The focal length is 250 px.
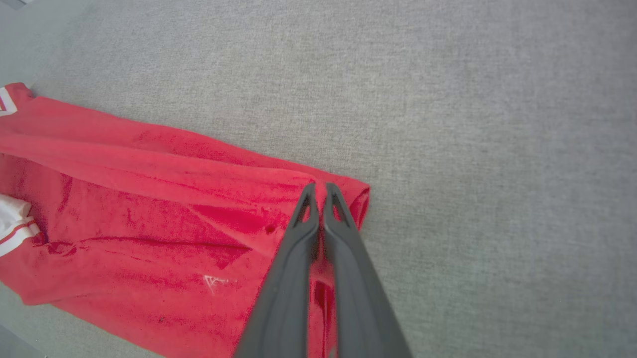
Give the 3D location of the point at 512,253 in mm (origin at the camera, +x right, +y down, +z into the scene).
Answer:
(104, 42, 124)

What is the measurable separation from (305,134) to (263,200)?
0.052 meters

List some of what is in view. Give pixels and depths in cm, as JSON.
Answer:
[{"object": "garment", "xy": [150, 218], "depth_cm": 18.4}]

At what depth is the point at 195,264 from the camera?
0.160 meters

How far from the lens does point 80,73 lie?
25.7 cm

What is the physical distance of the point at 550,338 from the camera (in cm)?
11.4

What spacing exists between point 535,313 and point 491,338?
2.6 cm

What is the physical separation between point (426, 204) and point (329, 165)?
2.47 inches

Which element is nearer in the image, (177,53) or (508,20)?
(508,20)

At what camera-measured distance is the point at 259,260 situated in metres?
0.150

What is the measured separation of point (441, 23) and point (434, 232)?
0.141 m

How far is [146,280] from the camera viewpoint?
0.169 metres

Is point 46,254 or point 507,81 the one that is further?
point 46,254

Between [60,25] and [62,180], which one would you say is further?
[60,25]

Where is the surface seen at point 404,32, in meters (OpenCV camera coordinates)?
(0.062, -0.101, 0.168)

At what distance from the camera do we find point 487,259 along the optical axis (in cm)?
12.6

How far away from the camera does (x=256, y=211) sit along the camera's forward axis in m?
0.155

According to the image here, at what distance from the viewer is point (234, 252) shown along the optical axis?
0.510 feet
